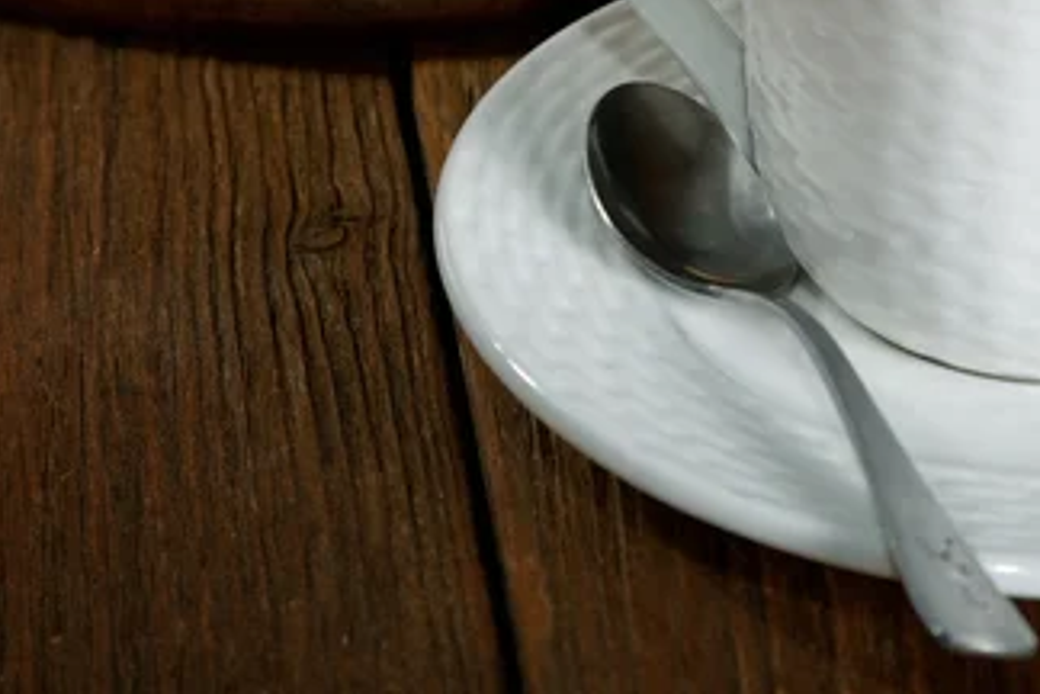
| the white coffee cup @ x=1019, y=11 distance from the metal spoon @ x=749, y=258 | 5.9 centimetres |
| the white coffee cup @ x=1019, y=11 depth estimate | 37.9 centimetres |
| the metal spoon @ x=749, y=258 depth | 42.1 centimetres |
